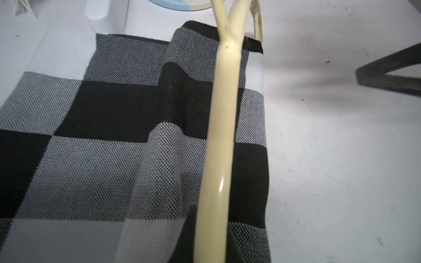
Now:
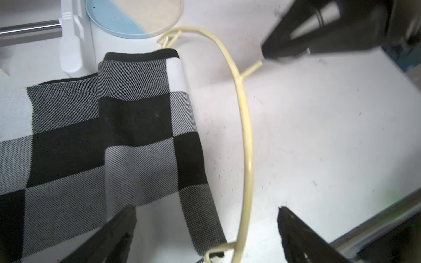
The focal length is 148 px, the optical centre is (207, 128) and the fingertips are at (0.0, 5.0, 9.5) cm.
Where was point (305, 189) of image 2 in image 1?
[364, 246]
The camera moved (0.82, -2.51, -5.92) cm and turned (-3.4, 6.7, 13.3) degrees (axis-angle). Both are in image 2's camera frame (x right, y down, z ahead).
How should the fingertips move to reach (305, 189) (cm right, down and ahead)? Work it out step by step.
In image 1: (364, 246)
Lens distortion: small
With the camera's turn undone = (364, 246) rotated by (3.4, -6.7, -13.3) degrees = (345, 189)
Shift in x = 345 - 305 = 40 px
Pixels from centre = 345 - 207 = 138 px
Depth = (focal length * move right - pixels from centre * move ahead) / shift = (148 * 0.82 - 138 * (-5.92)) / 40 = (121.36 - (-816.96)) / 40 = 938.32 / 40 = 23.5 cm
Right of the camera ≈ 15.6 cm
Down from the camera ≈ 9.1 cm
Offset = (right, down, depth) - fingertips = (15.6, 9.1, 23.5) - (0.0, 5.0, 9.5) = (15.6, 4.1, 14.0) cm
Would closing now pinch that exact spot? no
